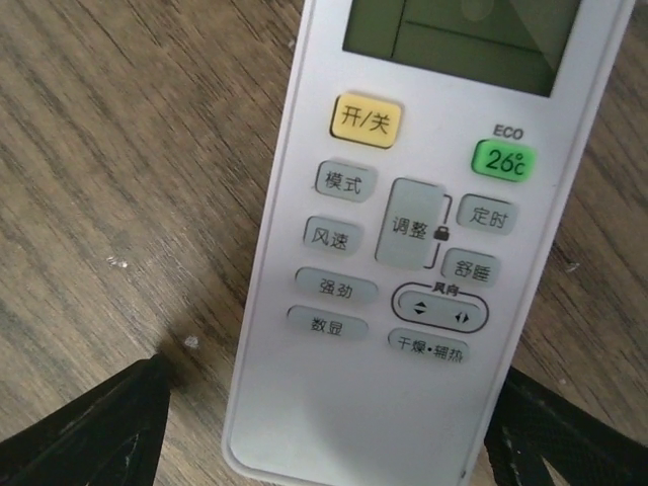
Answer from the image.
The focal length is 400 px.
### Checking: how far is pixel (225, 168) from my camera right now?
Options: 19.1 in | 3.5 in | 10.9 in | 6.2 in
3.5 in

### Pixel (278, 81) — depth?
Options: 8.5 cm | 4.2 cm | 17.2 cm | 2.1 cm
8.5 cm

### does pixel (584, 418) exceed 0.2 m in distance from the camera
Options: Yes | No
No

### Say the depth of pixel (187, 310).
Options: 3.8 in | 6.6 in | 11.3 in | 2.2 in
3.8 in

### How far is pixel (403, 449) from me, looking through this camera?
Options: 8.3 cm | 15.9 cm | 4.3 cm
8.3 cm

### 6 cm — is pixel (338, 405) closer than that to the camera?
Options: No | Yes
No

